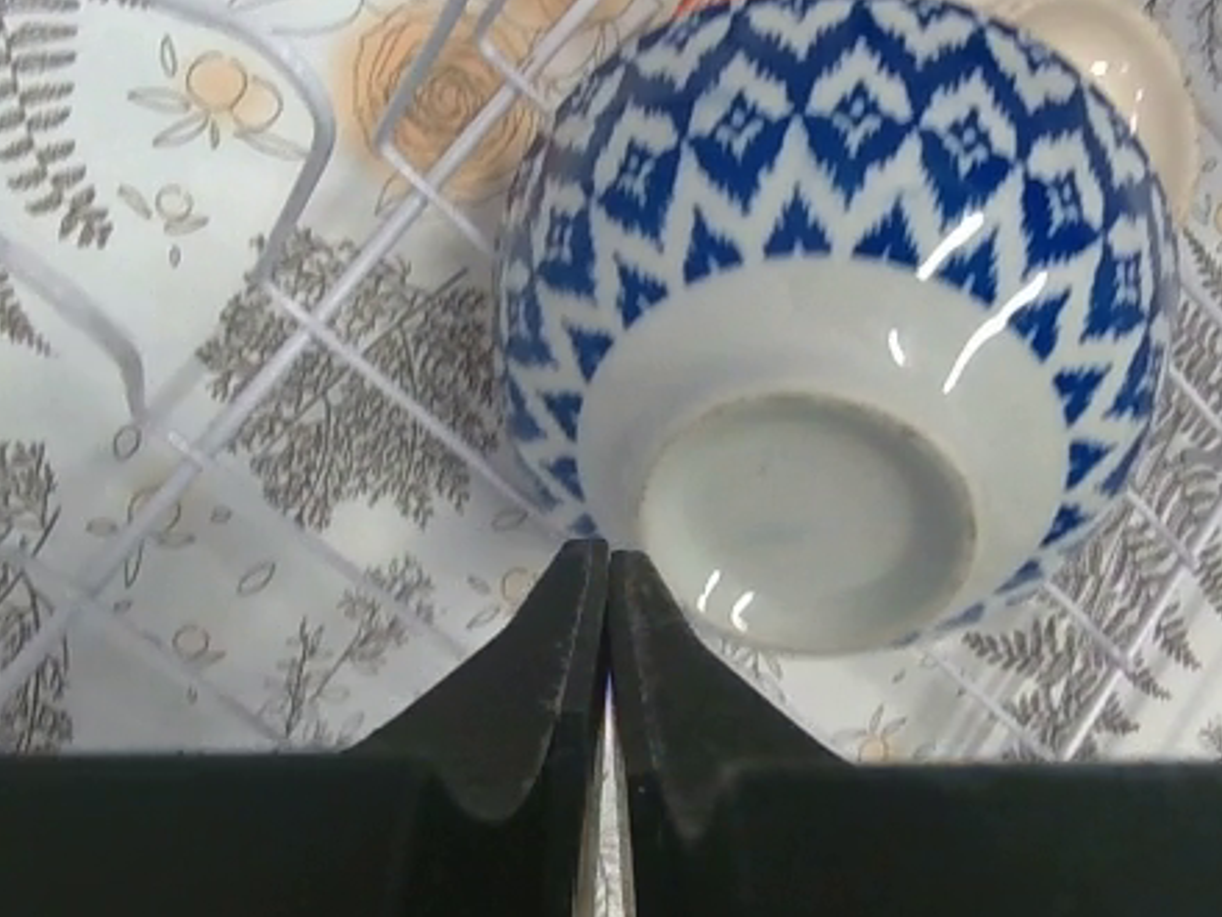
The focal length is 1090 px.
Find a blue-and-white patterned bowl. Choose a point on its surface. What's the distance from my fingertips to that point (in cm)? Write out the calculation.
Where the fingertips would meet: pixel (606, 570), depth ≈ 14.9 cm
Blue-and-white patterned bowl: pixel (840, 268), depth ≈ 13.8 cm
Forward = object depth − fingertip depth = 13.8 − 14.9 = -1.1 cm
Right of the fingertips ≈ 3.0 cm
Down from the fingertips ≈ -4.0 cm
Total distance = √(forward² + right² + down²) = √((-1.1)² + 3.0² + (-4.0)²) = 5.1 cm
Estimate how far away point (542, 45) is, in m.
0.225
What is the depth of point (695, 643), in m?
0.105
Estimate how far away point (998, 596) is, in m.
0.163
